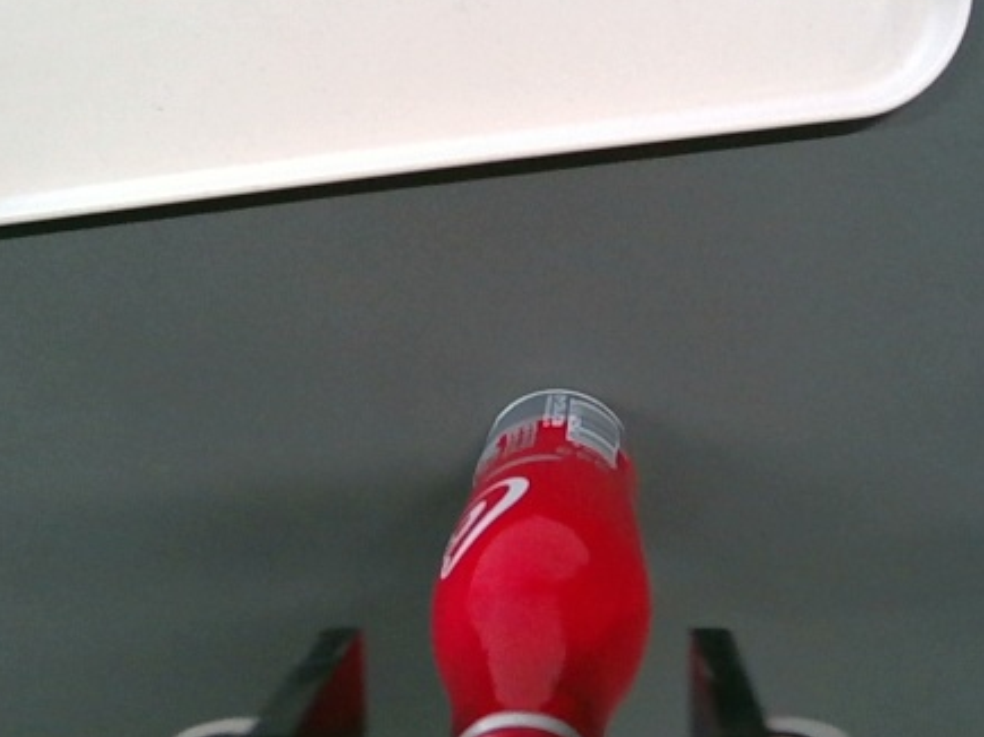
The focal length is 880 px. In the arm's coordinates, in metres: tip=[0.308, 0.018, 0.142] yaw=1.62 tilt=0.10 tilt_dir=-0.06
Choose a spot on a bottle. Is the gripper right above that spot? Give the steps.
Bottle: pixel (541, 597)
Going straight down, the gripper lands at: (515, 666)
Gap right in the image ≈ 0.004 m
Gap up in the image ≈ -0.001 m
Image right, in the arm's axes = (cos(yaw), sin(yaw)) = (cos(1.62), sin(1.62)) = (-0.049, 0.999)
Image up, in the arm's axes = (-sin(yaw), cos(yaw)) = (-0.999, -0.049)
Move = gap right × image right + gap up × image up = 0.004 × (-0.049, 0.999) + (-0.001) × (-0.999, -0.049) = (0.001, 0.004) m
Goal = tip + move = (0.308, 0.018) + (0.001, 0.004) = (0.309, 0.022) m
Length of the move = √(0.001² + 0.004²) = 0.004 m
Lined up (within 0.02 m)? 0.004 < 0.02, so yes
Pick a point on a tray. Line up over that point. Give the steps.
Tray: pixel (98, 16)
Going straight down, the gripper lands at: (515, 666)
Gap right in the image ≈ -0.138 m
Gap up in the image ≈ 0.137 m
Image right, in the arm's axes = (cos(yaw), sin(yaw)) = (cos(1.62), sin(1.62)) = (-0.049, 0.999)
Image up, in the arm's axes = (-sin(yaw), cos(yaw)) = (-0.999, -0.049)
Move = gap right × image right + gap up × image up = -0.138 × (-0.049, 0.999) + 0.137 × (-0.999, -0.049) = (-0.130, -0.145) m
Goal = tip + move = (0.308, 0.018) + (-0.130, -0.145) = (0.178, -0.127) m
Length of the move = √((-0.130)² + (-0.145)²) = 0.195 m
Lined up before moving (within 0.02 m)? 0.195 ≥ 0.02, so no
